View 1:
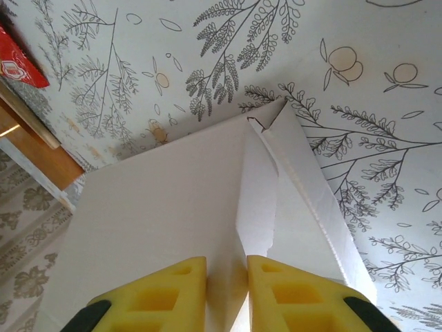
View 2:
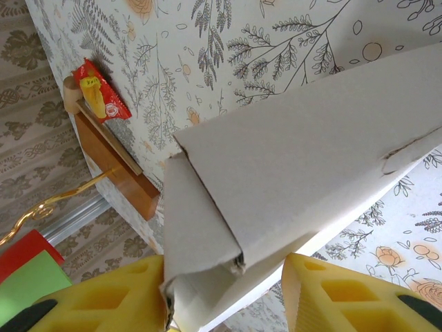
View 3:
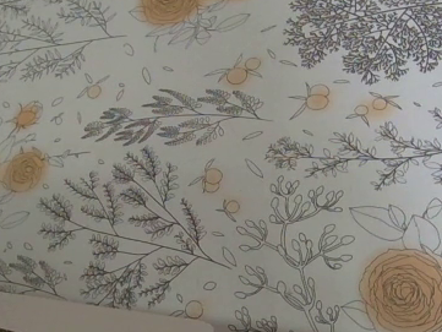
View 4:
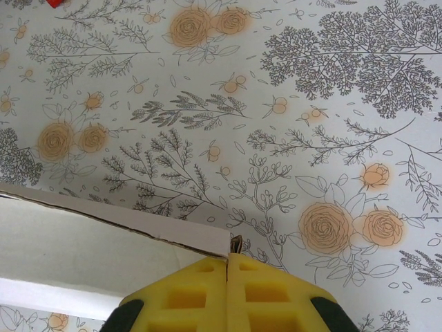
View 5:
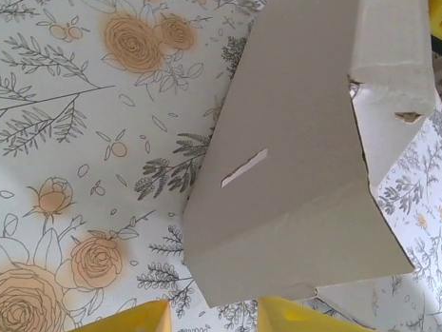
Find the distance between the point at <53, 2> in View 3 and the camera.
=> I'd say 33 centimetres.
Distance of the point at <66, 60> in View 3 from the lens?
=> 31 centimetres, roughly.
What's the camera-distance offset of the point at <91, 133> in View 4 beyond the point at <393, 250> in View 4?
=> 6 centimetres behind.
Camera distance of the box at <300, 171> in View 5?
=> Around 13 centimetres.
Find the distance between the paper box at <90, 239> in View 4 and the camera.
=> I'd say 10 centimetres.
